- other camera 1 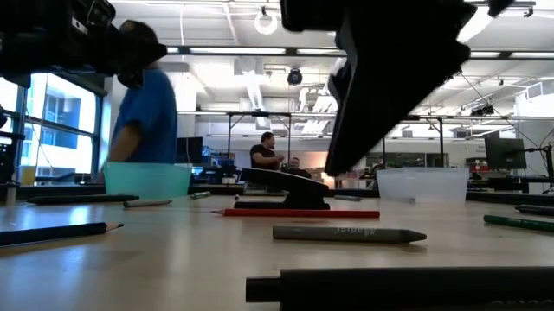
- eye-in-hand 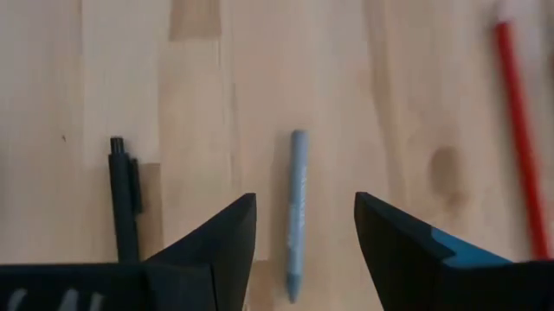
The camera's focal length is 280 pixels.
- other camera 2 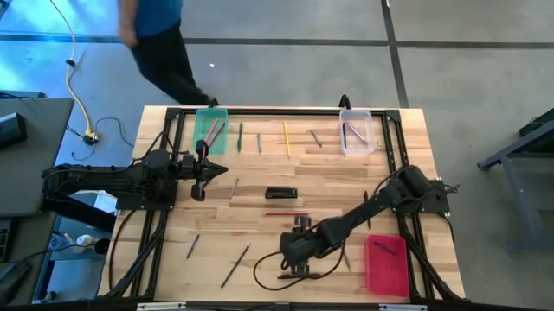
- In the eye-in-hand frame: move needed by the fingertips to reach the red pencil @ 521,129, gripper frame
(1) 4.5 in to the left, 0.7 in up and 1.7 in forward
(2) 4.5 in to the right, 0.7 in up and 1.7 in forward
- (2) 4.5 in to the right, 0.7 in up and 1.7 in forward
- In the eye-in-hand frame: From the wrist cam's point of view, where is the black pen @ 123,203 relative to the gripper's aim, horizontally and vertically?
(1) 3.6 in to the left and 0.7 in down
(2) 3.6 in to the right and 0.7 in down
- (1) 3.6 in to the left and 0.7 in down
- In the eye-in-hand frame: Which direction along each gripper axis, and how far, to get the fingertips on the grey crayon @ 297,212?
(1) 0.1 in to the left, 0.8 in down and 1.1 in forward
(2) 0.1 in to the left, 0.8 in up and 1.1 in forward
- (1) 0.1 in to the left, 0.8 in down and 1.1 in forward
